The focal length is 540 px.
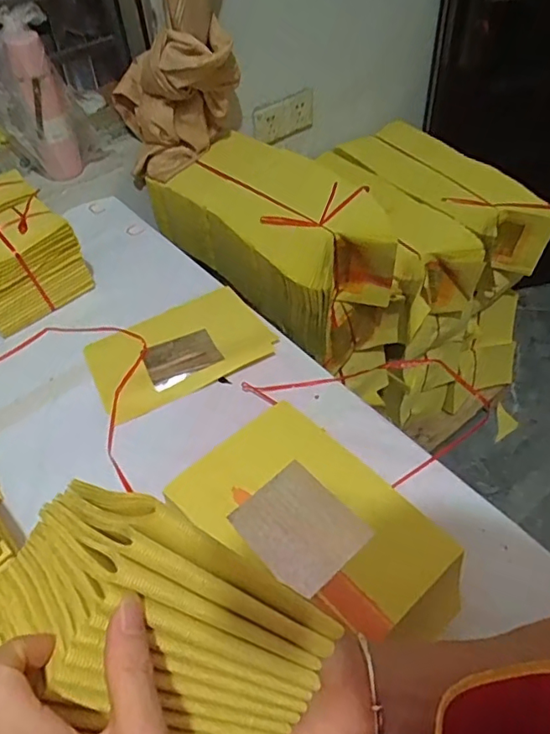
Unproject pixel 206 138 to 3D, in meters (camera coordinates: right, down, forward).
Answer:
(-0.141, -0.471, 1.078)

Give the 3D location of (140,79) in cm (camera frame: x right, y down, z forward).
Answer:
(-26.4, -56.6, 101.5)

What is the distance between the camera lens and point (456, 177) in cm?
127.3

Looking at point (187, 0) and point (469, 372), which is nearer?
point (187, 0)

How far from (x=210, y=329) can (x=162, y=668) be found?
53.9 centimetres

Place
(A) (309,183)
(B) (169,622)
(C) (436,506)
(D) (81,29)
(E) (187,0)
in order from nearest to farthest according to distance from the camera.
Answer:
(B) (169,622) < (C) (436,506) < (E) (187,0) < (A) (309,183) < (D) (81,29)

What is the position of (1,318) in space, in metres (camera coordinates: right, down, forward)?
(-0.404, -0.072, 0.776)

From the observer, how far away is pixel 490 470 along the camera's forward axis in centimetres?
163.1

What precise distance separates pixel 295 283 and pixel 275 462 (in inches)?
14.13

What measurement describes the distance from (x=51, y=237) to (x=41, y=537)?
1.779 ft

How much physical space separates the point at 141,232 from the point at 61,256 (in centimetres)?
21.2

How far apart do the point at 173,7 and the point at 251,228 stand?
0.405 m

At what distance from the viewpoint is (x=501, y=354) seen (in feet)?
5.456

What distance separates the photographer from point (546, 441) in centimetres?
168.7

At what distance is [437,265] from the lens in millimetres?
1118

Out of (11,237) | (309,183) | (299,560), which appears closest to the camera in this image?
(299,560)

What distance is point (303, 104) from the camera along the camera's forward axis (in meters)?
1.225

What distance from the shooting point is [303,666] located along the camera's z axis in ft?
1.086

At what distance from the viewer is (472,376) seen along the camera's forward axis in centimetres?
162.5

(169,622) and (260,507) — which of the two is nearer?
(169,622)

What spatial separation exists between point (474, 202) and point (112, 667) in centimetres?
123.9

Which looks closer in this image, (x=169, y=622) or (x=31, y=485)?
(x=169, y=622)

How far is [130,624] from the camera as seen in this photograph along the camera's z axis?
0.800 ft
